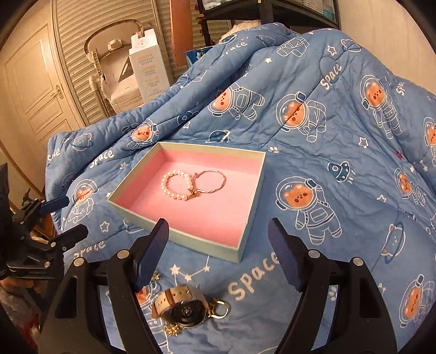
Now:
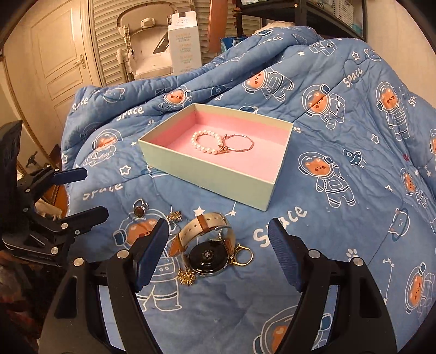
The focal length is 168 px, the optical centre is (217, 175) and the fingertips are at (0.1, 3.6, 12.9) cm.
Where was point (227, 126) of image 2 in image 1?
[197, 162]
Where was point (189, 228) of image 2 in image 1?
[160, 300]
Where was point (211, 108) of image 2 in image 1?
[177, 145]
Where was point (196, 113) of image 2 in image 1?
[163, 152]
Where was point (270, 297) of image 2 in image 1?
[248, 342]
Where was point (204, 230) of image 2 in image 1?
[171, 304]
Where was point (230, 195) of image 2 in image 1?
[202, 251]
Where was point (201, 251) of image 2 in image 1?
[180, 308]
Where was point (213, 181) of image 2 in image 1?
[182, 240]
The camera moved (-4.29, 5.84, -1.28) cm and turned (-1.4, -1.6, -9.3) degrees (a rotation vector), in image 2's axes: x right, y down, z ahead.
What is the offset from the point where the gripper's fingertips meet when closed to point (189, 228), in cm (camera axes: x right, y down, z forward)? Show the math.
Match in image 1: (160, 300)
Lens distortion: too large to triangulate
Depth ≈ 13.2 cm
Right of the camera ≈ -2.3 cm
Down from the camera ≈ 4.3 cm
Offset = (right, down, depth) - fingertips = (-2.3, 4.3, 13.2) - (0.1, 3.6, 12.9) = (-2.4, 0.7, 0.3) cm
Would closing now pinch that exact spot? maybe
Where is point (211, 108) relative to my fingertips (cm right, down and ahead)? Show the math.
Match in image 1: (177, 145)
Lens distortion: too large to triangulate
Depth ≈ 30.3 cm
Right of the camera ≈ -1.2 cm
Down from the camera ≈ -12.9 cm
Offset = (right, down, depth) - fingertips = (-1.2, -12.9, 30.3) - (0.1, 3.6, 12.9) = (-1.3, -16.5, 17.4) cm
Would closing now pinch that exact spot? no
